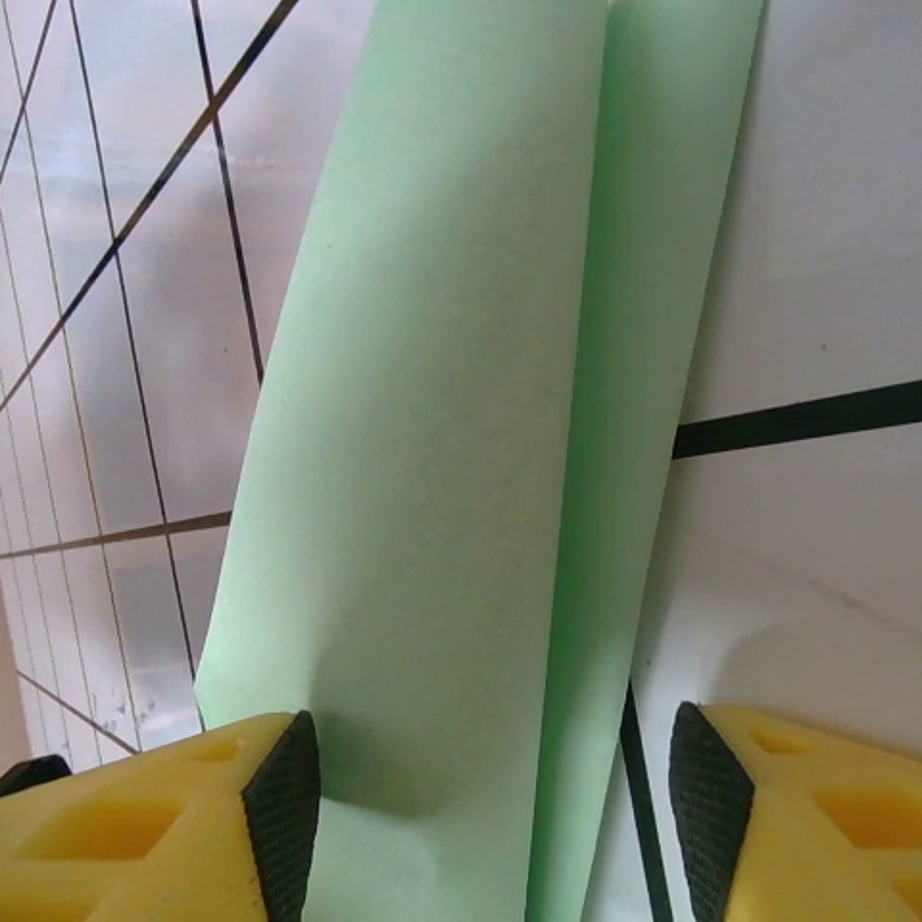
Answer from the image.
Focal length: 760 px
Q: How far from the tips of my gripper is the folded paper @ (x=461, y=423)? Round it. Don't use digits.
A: Four centimetres.
